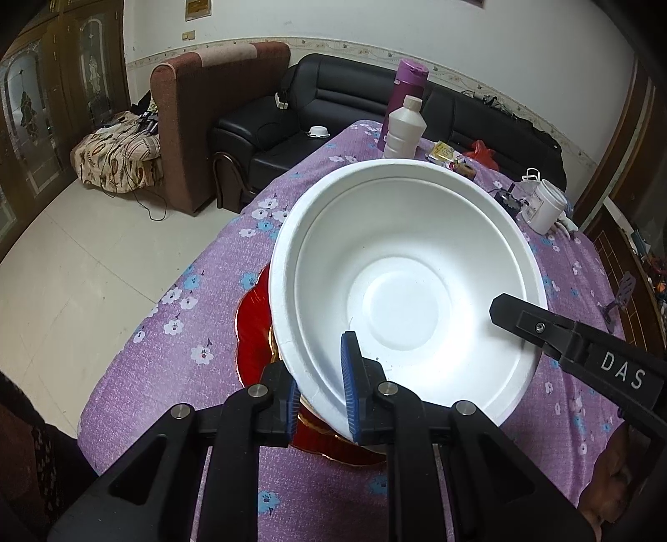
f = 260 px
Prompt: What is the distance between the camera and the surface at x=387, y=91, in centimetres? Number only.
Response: 115.1

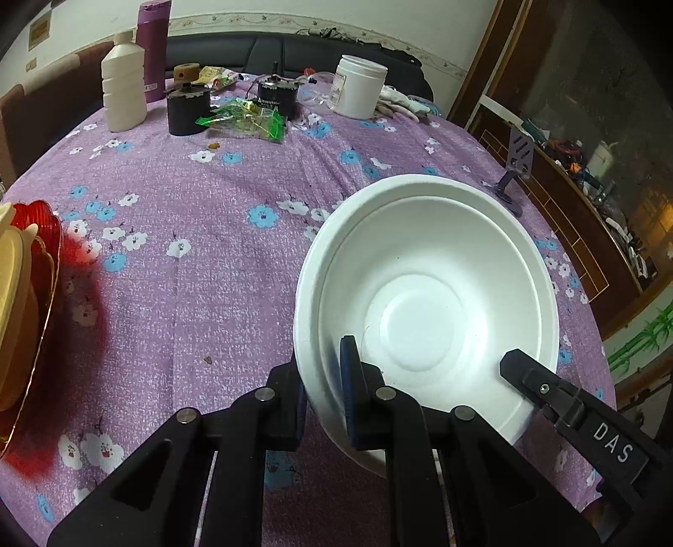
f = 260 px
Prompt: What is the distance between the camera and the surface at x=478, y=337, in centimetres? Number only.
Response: 14.6

